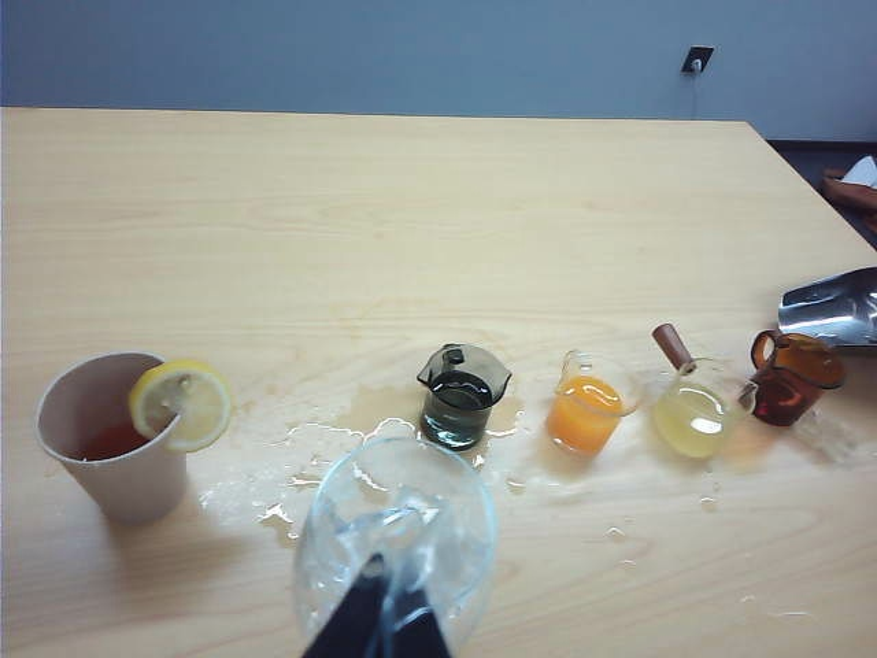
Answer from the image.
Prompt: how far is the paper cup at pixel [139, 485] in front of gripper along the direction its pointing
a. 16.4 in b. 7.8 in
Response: b. 7.8 in

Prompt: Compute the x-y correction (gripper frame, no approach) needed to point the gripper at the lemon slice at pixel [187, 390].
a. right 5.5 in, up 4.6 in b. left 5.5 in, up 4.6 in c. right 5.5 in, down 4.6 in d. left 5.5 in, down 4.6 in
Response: d. left 5.5 in, down 4.6 in

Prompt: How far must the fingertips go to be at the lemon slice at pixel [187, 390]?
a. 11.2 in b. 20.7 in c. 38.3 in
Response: a. 11.2 in

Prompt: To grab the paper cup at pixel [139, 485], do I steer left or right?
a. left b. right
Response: a. left

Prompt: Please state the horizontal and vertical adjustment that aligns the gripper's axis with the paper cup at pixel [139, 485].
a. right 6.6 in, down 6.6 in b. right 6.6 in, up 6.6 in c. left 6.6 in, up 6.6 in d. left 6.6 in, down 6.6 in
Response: d. left 6.6 in, down 6.6 in

